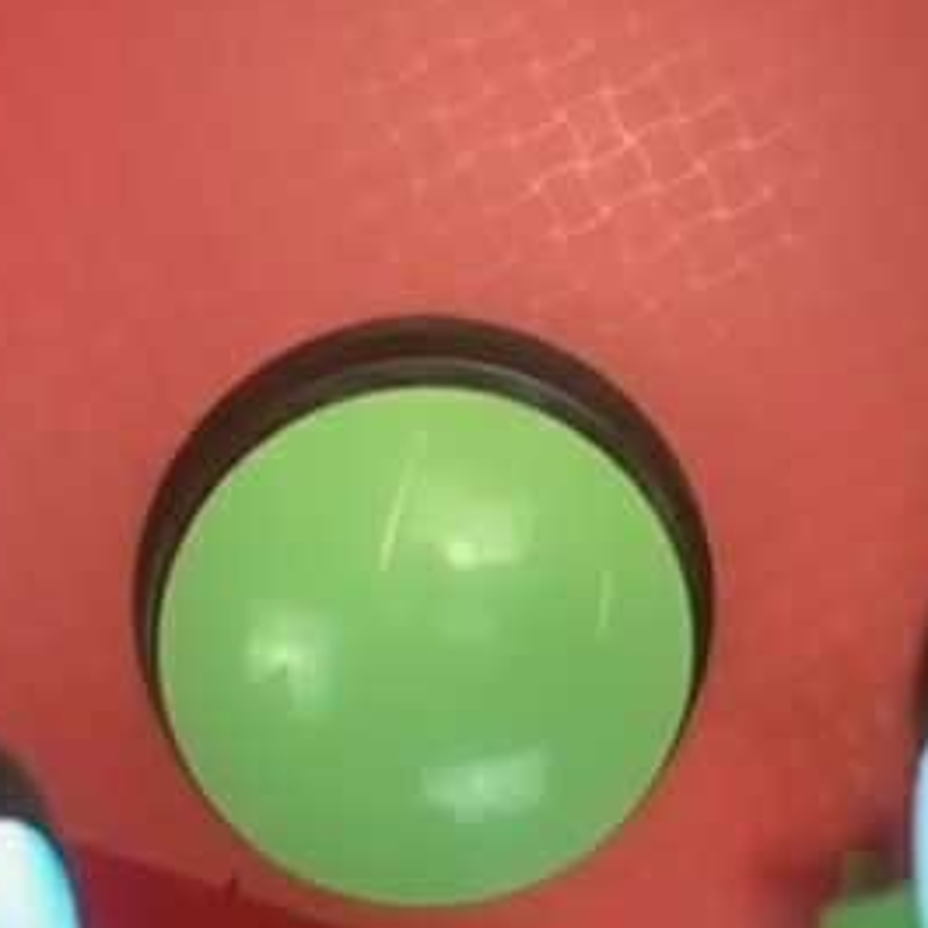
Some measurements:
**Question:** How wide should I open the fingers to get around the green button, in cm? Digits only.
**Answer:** 7.1

